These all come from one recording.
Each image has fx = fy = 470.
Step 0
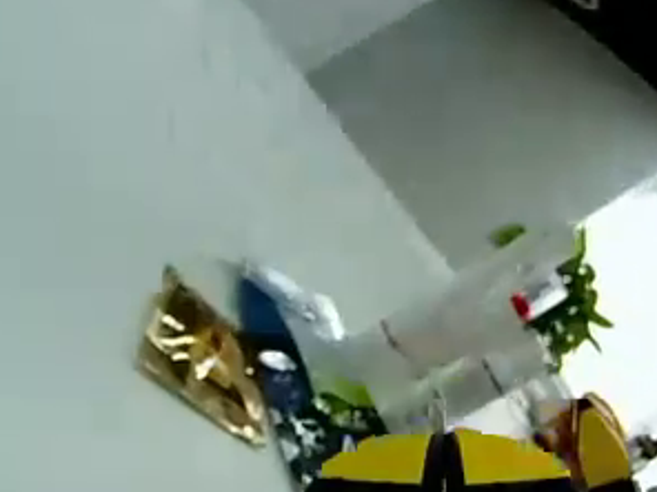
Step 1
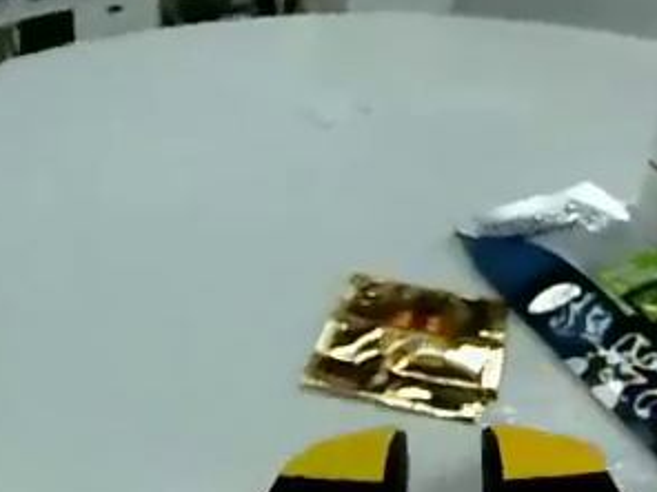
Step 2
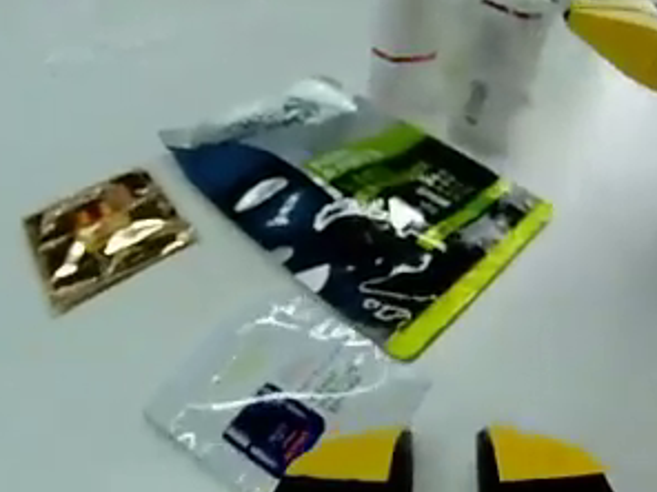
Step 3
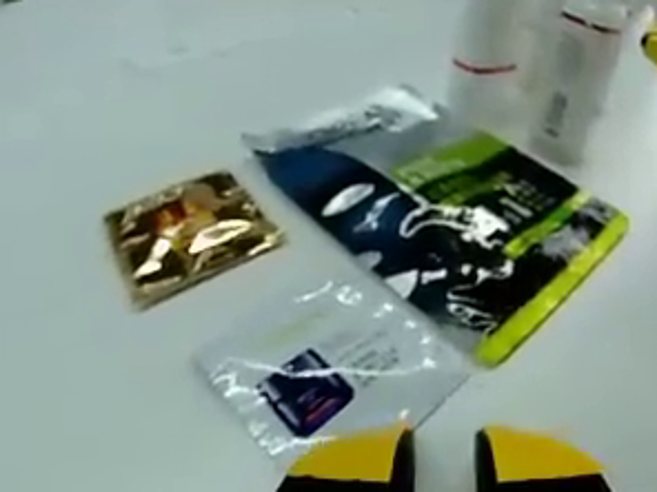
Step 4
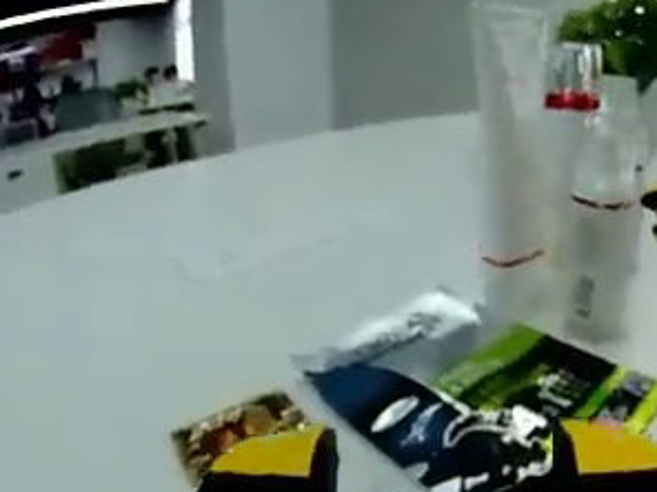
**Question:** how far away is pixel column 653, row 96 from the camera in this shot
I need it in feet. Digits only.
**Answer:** 2.3

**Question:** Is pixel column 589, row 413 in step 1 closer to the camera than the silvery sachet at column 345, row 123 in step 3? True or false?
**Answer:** true

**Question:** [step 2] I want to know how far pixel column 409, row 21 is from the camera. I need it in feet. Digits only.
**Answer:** 0.8

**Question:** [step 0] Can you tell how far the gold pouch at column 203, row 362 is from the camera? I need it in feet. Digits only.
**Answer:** 0.6

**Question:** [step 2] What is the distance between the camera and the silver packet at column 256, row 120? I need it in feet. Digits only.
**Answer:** 0.8

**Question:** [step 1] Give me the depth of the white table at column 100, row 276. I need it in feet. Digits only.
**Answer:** 0.6

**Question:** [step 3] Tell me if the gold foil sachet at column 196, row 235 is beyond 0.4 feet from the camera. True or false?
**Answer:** true

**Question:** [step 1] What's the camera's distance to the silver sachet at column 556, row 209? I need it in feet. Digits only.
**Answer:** 0.7

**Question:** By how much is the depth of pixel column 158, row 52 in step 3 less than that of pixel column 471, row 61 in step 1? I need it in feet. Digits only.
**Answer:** 0.6

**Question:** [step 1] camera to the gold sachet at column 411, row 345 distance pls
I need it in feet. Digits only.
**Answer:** 0.5

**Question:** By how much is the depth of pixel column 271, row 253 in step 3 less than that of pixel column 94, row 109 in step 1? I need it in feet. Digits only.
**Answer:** 0.7

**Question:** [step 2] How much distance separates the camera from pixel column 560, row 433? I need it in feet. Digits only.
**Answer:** 0.4

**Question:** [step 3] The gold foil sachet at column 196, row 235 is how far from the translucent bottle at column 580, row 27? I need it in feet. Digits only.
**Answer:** 0.7

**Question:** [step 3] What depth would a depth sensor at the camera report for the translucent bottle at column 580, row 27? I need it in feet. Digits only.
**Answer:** 0.6

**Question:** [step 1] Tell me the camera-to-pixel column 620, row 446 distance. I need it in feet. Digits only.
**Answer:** 0.4

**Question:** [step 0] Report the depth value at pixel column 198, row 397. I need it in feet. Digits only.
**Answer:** 0.5

